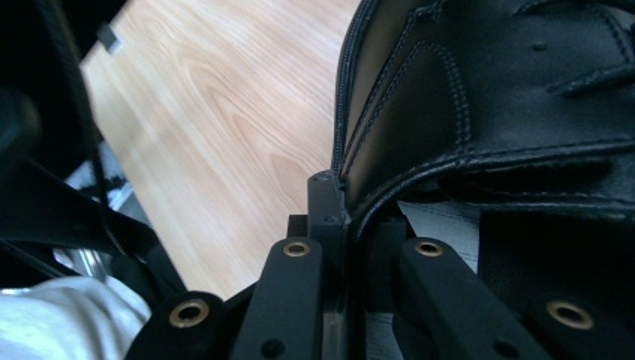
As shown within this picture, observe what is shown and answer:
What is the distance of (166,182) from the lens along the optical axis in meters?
0.304

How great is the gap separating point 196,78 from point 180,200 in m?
0.122

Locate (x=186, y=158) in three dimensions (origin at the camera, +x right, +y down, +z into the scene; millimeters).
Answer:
(-120, -20, 300)

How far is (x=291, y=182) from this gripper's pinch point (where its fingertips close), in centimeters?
13.9

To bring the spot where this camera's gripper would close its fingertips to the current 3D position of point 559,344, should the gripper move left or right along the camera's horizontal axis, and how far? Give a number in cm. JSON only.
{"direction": "right", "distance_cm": 2.9}

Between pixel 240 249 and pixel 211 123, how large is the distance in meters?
0.120

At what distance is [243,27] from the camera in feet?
1.018

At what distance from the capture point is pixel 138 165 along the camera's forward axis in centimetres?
32.7

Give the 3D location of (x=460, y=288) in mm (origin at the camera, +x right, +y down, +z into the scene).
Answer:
(27, 20, 61)

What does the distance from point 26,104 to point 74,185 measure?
127.7 centimetres

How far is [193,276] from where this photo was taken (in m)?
0.266

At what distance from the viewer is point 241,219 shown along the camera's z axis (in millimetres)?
259

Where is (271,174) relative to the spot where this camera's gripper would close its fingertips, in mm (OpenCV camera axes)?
(-44, -10, 145)

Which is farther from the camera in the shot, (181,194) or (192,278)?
(181,194)

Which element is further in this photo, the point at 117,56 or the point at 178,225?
the point at 117,56

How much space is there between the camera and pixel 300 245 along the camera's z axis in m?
0.076

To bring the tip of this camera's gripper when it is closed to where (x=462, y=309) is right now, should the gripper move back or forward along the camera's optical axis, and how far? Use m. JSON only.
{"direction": "back", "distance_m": 0.057}

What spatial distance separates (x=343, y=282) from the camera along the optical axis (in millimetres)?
83

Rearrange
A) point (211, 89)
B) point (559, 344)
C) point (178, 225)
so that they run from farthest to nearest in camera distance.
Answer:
point (211, 89) > point (178, 225) > point (559, 344)

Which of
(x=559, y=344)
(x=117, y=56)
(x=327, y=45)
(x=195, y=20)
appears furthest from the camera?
(x=117, y=56)

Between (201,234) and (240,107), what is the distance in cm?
11.5

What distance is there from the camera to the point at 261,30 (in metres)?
0.300

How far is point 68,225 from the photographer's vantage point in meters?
0.395

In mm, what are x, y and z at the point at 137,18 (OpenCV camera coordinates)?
(-217, -195, 391)

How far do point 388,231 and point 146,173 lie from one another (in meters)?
0.302

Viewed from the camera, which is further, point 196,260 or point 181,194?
point 181,194

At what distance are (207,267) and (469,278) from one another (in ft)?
0.776
